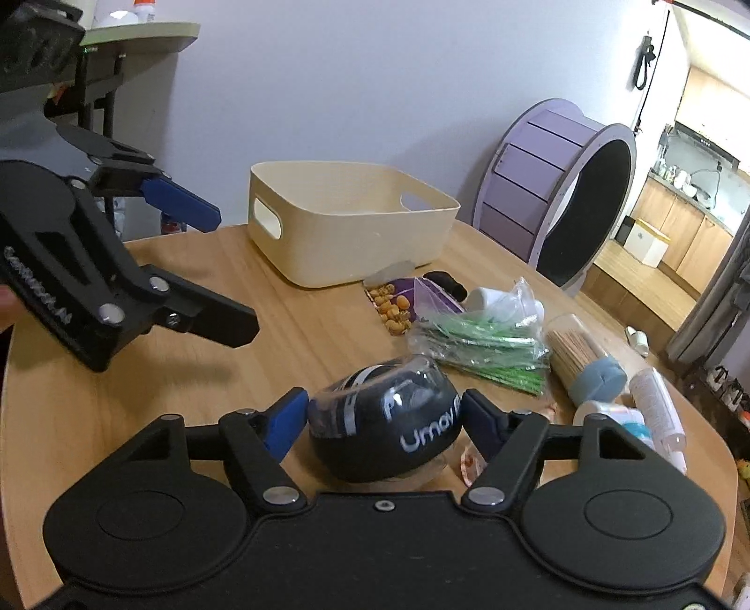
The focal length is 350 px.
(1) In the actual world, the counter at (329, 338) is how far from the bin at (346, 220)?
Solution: Roughly 8.7 cm
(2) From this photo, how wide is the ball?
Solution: Roughly 6.2 cm
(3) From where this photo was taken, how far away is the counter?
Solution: Roughly 25.0 cm
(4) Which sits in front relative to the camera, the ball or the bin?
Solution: The ball
